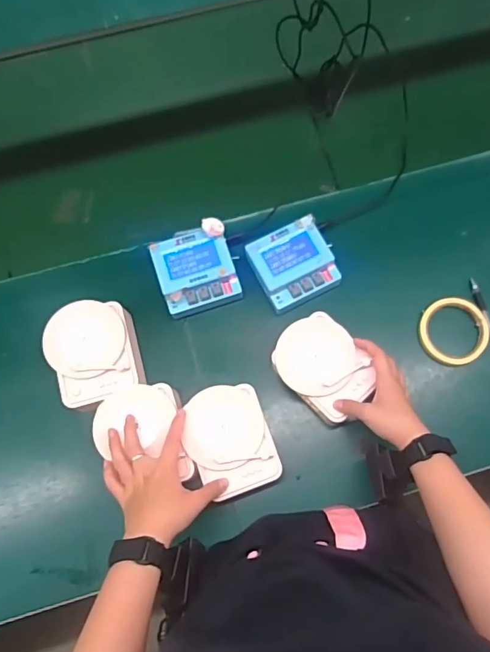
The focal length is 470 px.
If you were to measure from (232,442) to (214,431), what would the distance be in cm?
2.7

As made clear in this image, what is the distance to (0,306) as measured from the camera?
2.310ft

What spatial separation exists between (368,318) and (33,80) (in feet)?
2.21

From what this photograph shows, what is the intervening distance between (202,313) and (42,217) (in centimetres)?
29.9

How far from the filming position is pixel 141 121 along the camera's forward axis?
0.79m

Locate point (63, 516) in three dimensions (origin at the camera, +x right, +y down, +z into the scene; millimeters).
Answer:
(-229, 245, 603)

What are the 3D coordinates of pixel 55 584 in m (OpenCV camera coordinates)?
(-0.232, 0.320, 0.581)

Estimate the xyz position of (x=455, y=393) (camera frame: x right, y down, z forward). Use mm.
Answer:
(287, 92, 606)

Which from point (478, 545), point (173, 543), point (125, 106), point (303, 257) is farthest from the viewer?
point (125, 106)

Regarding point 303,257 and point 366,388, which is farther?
point 303,257

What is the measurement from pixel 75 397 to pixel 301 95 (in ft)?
1.87

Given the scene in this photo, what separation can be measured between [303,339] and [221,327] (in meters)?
0.12

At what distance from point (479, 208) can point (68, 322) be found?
612mm

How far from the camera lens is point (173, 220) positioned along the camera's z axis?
0.76m

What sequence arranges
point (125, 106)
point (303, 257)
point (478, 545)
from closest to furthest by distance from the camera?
point (478, 545), point (303, 257), point (125, 106)

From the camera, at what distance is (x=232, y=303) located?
0.66 m

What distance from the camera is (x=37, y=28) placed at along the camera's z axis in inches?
37.66

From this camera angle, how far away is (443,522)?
0.42 meters

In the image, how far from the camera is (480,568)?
0.37m

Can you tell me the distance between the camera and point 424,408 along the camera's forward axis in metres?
0.60

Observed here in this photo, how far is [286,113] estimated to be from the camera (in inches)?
30.47

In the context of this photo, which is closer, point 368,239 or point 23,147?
point 368,239

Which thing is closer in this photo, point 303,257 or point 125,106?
point 303,257
